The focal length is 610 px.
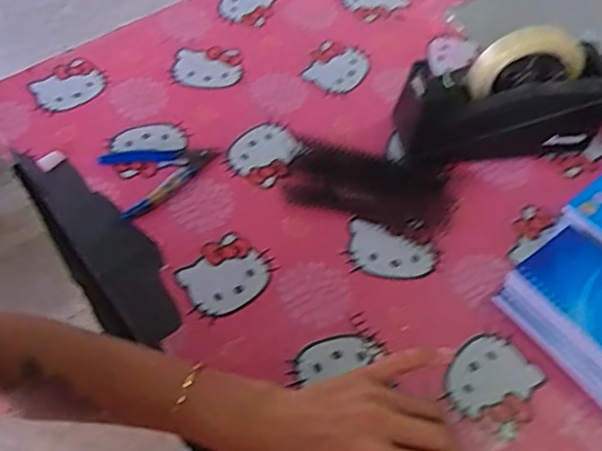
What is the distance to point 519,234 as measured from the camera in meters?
0.616

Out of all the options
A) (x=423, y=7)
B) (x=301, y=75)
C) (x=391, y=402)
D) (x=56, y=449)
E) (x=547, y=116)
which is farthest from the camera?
(x=56, y=449)

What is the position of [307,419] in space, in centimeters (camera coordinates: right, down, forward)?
(0.4, 12.4, 38.8)

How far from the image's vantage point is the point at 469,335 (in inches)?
21.58

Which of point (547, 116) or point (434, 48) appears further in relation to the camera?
point (434, 48)

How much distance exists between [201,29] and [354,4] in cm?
21.0

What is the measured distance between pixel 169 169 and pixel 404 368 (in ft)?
1.150

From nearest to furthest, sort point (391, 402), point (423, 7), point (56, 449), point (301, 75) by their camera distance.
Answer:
point (391, 402) < point (301, 75) < point (423, 7) < point (56, 449)

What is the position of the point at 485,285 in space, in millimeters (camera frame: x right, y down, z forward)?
(175, 57, 579)

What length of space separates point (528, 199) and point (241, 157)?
0.308 m

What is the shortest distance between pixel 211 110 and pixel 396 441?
1.461 feet

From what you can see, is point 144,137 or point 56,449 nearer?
point 144,137

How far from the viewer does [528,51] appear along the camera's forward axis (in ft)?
1.941

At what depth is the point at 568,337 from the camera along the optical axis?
518 millimetres

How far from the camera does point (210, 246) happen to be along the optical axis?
59.4 centimetres

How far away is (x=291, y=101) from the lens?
711 mm

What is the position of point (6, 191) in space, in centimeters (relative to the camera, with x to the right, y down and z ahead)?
(-87.0, -10.2, 176.7)

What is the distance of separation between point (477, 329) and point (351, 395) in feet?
0.665

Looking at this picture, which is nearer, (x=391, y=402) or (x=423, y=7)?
(x=391, y=402)

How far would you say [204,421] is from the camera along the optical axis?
40.4 centimetres

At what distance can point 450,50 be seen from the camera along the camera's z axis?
0.765 m

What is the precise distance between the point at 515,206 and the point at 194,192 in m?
0.335

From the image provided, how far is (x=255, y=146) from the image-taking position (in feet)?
2.191
